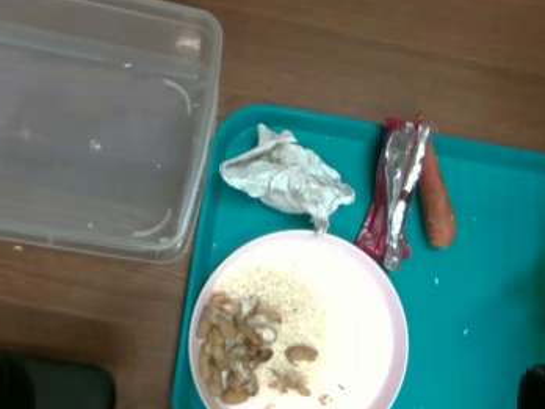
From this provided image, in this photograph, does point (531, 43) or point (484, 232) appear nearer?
point (484, 232)

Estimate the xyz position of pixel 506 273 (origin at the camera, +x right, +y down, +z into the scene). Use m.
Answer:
(0.224, 0.066, 0.484)

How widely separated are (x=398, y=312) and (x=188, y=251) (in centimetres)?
19.0

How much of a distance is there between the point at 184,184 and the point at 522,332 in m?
0.343

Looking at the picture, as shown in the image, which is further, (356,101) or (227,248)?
(356,101)

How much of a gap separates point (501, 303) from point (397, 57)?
0.263m

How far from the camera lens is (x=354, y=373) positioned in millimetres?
441

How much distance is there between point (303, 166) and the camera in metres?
0.444

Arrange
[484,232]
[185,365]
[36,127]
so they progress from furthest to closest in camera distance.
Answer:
1. [484,232]
2. [36,127]
3. [185,365]

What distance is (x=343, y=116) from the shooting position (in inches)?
19.51

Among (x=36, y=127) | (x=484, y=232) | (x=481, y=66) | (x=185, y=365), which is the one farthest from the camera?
(x=481, y=66)

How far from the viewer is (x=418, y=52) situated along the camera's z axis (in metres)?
0.523

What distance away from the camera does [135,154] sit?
1.496 ft

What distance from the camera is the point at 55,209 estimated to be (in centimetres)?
43.8

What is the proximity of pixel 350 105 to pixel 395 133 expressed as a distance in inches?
2.96

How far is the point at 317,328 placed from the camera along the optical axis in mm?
440

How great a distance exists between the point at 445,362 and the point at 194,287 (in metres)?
0.235

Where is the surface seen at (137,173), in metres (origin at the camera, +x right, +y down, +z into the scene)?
(-0.120, -0.028, 0.453)

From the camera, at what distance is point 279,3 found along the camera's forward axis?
1.679ft

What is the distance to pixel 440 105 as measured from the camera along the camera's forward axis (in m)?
0.513

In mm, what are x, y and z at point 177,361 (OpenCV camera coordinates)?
(-78, 129, 421)

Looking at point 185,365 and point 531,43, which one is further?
point 531,43

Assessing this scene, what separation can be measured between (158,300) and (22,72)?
0.238 m
